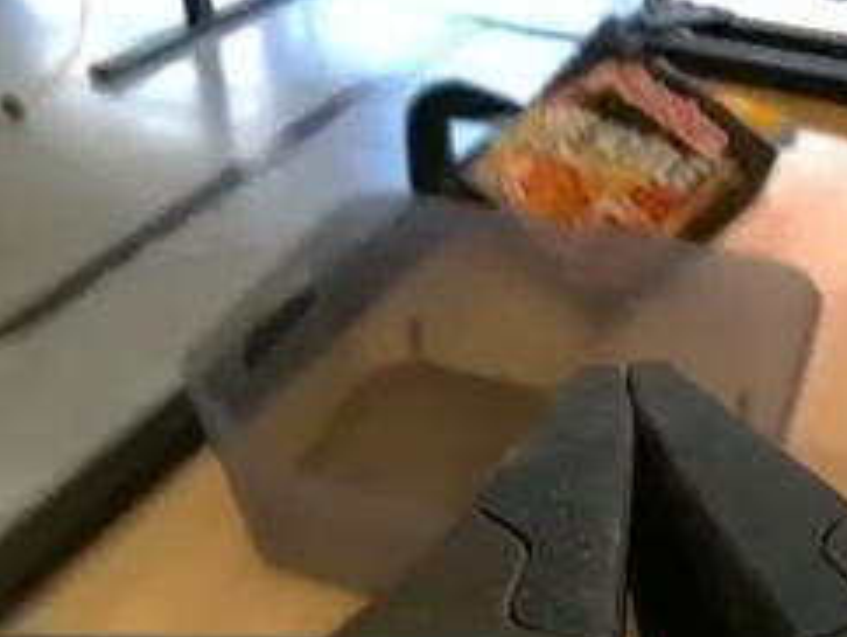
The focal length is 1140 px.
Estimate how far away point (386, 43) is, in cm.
308.3
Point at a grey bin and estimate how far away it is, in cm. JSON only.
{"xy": [386, 365], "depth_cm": 50.1}
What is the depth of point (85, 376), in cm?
187.1
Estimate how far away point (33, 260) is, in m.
2.185
